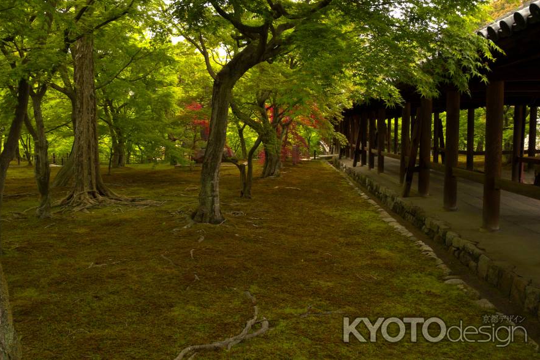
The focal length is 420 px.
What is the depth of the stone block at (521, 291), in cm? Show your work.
Opposite edges: (523, 277), (515, 303)
Actual size ~ 30.7 cm
Size in pixels = sqrt((523 - 515)**2 + (303 - 277)**2) = 27 px
Depth = focal length * actual size / size in pixels = 420 * 30.7 / 27 = 477.6 cm
